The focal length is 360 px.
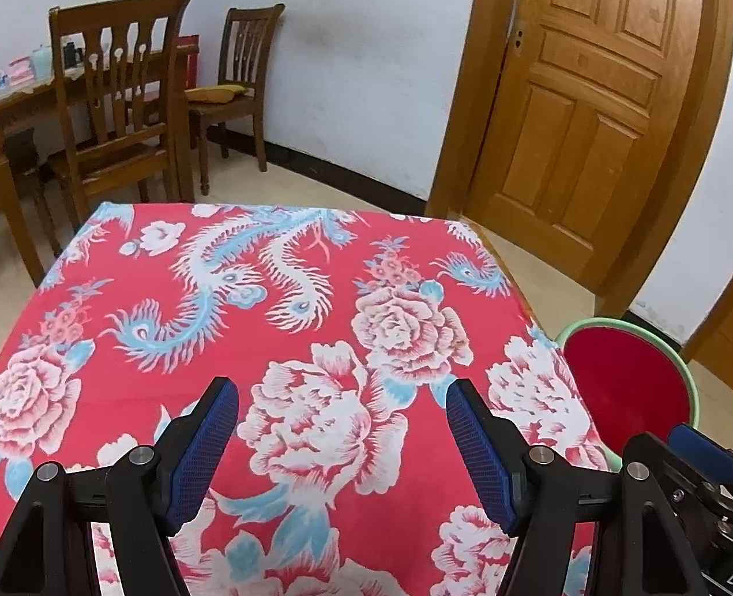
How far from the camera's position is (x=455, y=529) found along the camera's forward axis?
0.646 ft

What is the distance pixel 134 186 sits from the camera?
1529 millimetres

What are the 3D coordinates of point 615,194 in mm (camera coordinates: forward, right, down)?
(1191, 1059, -426)

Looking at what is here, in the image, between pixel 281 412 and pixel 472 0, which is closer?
pixel 281 412

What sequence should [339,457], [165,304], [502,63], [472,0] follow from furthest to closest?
[502,63] > [472,0] > [165,304] > [339,457]

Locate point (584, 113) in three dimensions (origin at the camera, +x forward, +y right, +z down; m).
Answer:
(1.119, 0.911, -0.742)

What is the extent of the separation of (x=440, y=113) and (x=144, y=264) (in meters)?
1.286

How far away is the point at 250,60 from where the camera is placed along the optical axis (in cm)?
144.4

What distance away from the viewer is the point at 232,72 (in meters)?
1.545

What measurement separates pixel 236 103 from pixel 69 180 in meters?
0.933

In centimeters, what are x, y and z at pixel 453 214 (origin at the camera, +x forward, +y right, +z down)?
(157.1, 39.9, -38.0)

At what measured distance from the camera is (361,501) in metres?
0.205

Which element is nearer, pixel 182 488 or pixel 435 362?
pixel 182 488

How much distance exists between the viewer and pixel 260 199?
1.578 m

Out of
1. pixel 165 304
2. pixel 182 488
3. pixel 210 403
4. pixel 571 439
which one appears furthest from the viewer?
pixel 165 304

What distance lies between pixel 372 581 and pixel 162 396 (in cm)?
19.8

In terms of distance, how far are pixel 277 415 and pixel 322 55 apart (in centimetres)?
166.1

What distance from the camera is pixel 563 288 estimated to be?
55.87 inches

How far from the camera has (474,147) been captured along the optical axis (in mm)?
1402

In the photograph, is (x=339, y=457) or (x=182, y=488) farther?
(x=339, y=457)

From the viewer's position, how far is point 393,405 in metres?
0.266

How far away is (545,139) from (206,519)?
1.635 meters

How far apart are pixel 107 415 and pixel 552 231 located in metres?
1.685
